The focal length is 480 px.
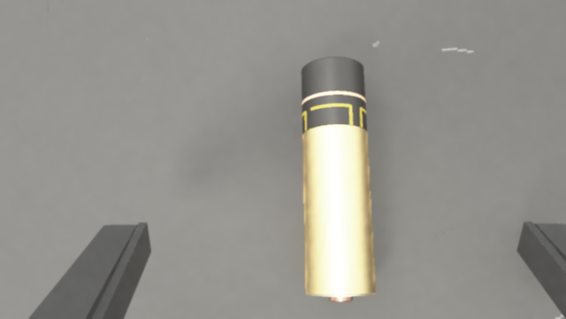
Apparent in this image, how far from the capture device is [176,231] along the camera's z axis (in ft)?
0.38

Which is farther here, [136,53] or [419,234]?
[136,53]

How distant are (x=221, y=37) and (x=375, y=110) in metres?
0.04

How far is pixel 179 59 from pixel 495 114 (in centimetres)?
7.9

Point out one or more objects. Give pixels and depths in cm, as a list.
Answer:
- battery [336, 181]: 9.8 cm

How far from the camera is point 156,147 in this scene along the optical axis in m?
0.12

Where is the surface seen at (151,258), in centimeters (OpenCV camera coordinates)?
(-3.1, 2.4, 11.5)

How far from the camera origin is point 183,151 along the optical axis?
0.395ft

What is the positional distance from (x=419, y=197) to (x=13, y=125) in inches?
4.22

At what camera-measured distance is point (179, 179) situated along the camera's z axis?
11.9 centimetres

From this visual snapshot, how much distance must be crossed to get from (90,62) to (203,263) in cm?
6.3

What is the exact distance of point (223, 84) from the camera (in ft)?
0.40

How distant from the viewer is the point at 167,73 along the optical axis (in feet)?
0.41

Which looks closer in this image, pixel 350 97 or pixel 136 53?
pixel 350 97

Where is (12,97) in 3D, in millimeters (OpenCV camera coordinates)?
(-74, -17, 132)

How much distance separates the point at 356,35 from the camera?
0.12m

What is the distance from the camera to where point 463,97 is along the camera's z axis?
11.2 cm
